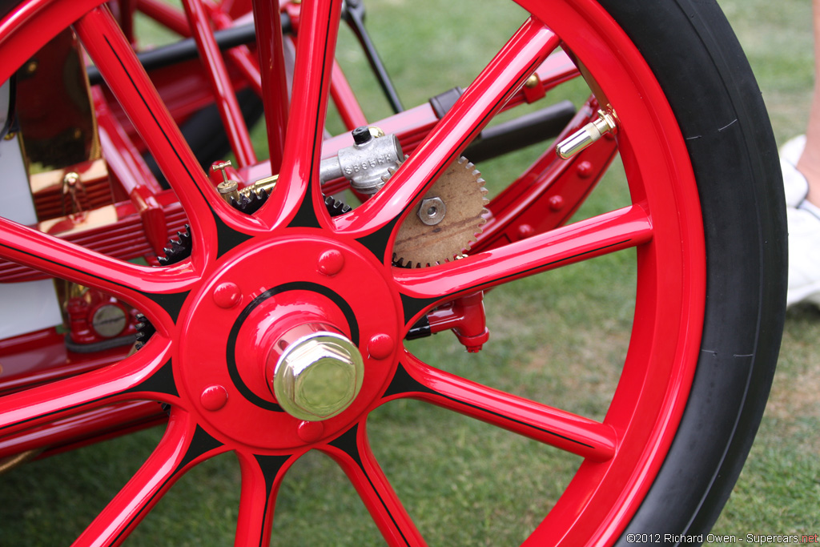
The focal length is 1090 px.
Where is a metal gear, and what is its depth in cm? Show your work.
Pixel: (446, 226)
Edge pixels: (407, 267), (479, 172)
Span in pixels = √((479 − 407)² + (267 − 172)²) = 119 px
Actual span ≈ 10.9 cm
Depth = focal length × actual span / span in pixels = 1090 × 10.9 / 119 = 99.8 cm
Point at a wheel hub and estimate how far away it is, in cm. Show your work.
Pixel: (289, 340)
Edge pixels: (199, 414), (383, 265)
Span in pixels = √((383 − 199)² + (414 − 265)²) = 237 px
Actual span ≈ 19.6 cm
Depth = focal length × actual span / span in pixels = 1090 × 19.6 / 237 = 90.1 cm
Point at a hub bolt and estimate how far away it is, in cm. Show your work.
Pixel: (315, 373)
Edge pixels: (280, 405), (351, 342)
Span in pixels = √((351 − 280)² + (405 − 342)²) = 95 px
Actual span ≈ 7.6 cm
Depth = focal length × actual span / span in pixels = 1090 × 7.6 / 95 = 87.2 cm
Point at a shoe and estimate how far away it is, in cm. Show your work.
Pixel: (791, 171)
Edge pixels: (792, 138), (794, 206)
Span in pixels = √((794 − 792)² + (206 − 138)²) = 68 px
Actual span ≈ 9.0 cm
Depth = focal length × actual span / span in pixels = 1090 × 9.0 / 68 = 144.3 cm
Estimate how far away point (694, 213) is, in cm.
94.5
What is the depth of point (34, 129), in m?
1.076
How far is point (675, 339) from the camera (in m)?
0.974
